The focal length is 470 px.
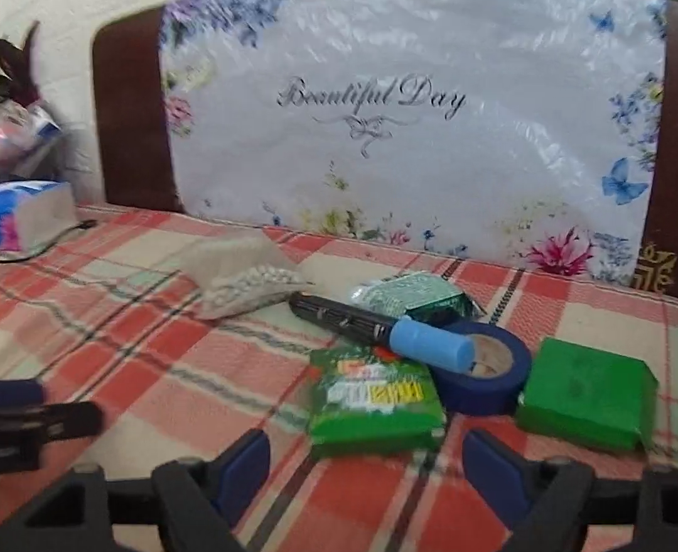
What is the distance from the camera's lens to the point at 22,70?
0.59 m

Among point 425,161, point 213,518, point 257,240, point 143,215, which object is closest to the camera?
point 213,518

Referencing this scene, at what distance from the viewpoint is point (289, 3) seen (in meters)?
0.37

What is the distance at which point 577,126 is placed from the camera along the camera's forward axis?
0.30 metres

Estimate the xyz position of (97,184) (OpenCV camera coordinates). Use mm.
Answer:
(-345, -139, 603)

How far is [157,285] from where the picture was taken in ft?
1.13

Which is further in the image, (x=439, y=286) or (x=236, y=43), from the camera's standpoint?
(x=236, y=43)

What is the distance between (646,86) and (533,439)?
0.26 m

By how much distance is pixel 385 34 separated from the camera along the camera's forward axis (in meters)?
0.34

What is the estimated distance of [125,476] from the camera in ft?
0.61

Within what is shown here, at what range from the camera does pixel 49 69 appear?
579 millimetres

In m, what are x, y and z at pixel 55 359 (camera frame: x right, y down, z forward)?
(-0.192, 0.049, 0.271)

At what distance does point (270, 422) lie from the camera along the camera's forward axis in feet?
0.71

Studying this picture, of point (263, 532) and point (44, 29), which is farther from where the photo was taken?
point (44, 29)

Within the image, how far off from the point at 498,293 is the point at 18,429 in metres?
0.29

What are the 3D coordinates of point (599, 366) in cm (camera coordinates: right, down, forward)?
(13.1, 4.3, 20.7)

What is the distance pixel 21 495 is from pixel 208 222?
33.3 cm

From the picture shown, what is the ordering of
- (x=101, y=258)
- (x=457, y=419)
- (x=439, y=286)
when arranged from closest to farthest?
1. (x=457, y=419)
2. (x=439, y=286)
3. (x=101, y=258)

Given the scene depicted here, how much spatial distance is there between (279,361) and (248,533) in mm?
110

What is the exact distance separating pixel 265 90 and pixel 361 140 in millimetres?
106

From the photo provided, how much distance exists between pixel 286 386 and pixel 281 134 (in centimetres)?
26.4

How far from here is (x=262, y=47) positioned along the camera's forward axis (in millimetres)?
393

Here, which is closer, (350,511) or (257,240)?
(350,511)
